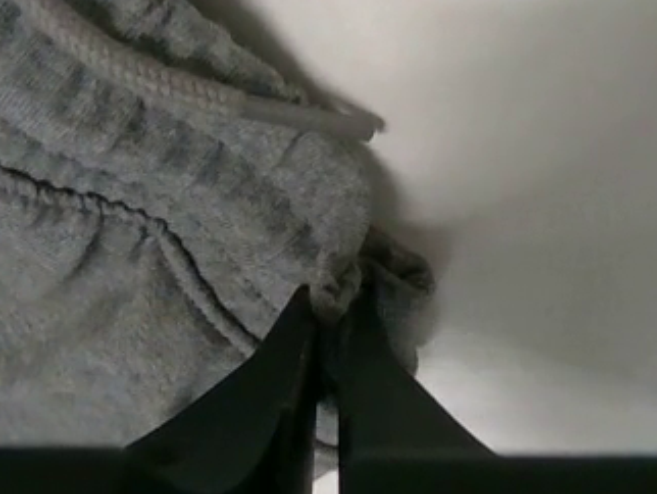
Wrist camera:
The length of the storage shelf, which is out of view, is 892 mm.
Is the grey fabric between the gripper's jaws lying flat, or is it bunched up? The grey fabric between the gripper's jaws is bunched up.
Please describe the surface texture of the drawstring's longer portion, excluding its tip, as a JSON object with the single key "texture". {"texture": "braided"}
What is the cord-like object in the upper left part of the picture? A grey drawstring
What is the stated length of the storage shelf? The stated length of the storage shelf is 892 mm.
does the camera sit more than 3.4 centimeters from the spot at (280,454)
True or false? true
